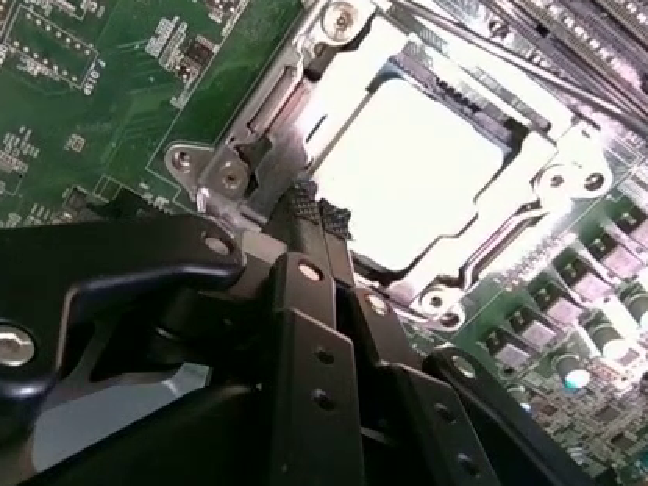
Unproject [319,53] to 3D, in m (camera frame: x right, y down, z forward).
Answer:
(-0.001, -0.044, 0.146)

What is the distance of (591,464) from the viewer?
0.236 m

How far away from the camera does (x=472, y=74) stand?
0.153 metres

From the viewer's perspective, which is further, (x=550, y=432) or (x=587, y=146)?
(x=550, y=432)

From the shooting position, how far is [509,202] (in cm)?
16.8

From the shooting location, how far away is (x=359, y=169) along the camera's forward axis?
15.8 cm

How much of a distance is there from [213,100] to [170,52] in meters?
0.015

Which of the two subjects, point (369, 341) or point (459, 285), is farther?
point (459, 285)

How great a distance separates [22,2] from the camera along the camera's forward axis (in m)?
0.138

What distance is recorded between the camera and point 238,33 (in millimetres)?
146

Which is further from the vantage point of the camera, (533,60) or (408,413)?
(533,60)

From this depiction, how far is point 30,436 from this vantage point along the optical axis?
0.232 feet

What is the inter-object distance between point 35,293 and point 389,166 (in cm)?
10.0

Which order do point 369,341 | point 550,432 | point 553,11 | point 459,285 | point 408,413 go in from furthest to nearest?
point 550,432, point 459,285, point 553,11, point 369,341, point 408,413

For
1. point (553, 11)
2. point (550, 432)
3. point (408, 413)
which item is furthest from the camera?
point (550, 432)

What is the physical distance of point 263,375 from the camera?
89mm

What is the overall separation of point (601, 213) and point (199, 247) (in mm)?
122

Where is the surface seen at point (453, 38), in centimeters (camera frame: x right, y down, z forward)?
(2.9, -4.7, 14.8)

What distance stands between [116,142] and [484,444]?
0.112 metres

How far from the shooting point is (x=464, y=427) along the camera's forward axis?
0.092m

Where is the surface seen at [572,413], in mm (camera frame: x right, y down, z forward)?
(85, 59, 221)

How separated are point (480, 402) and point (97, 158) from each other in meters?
0.111

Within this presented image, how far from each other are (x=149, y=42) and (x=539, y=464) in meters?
0.120
